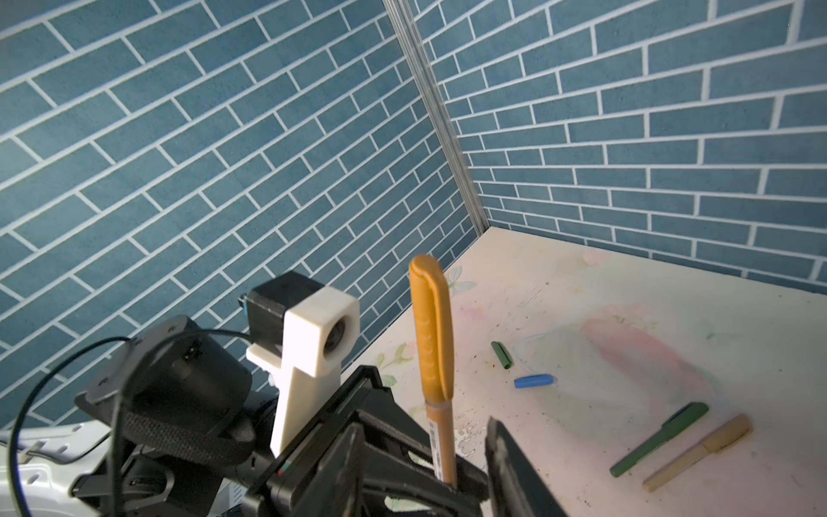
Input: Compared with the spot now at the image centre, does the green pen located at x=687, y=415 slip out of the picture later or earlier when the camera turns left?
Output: earlier
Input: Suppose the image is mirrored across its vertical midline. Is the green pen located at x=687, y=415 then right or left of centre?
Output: left
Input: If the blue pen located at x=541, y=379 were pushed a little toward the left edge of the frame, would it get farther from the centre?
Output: no
